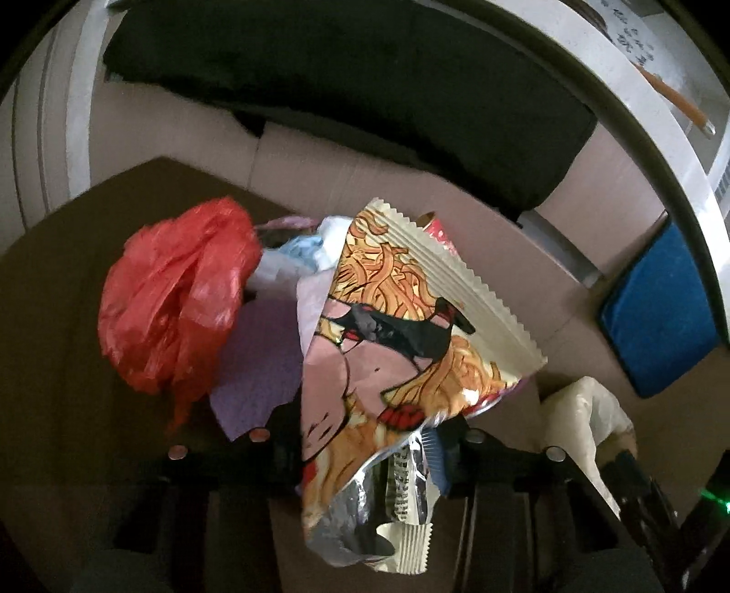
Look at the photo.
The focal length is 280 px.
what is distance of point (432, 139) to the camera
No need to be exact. Roughly 21 cm from the viewpoint.
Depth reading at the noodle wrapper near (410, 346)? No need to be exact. Its depth is about 9 cm.
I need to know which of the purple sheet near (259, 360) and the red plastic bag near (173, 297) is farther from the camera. I think the purple sheet.
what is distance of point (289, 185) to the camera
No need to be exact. 29 cm or so.
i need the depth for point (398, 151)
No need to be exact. It's about 23 cm away.
